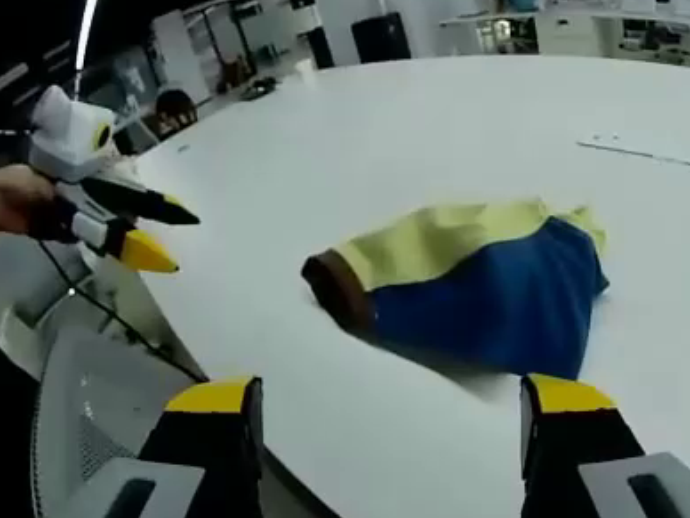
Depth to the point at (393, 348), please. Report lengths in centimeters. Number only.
33
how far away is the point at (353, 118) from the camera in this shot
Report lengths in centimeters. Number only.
88
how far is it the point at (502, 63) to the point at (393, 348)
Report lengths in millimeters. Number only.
985
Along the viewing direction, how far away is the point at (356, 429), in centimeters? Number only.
28
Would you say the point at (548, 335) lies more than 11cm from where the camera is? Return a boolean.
True
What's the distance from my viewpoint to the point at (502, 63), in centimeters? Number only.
93
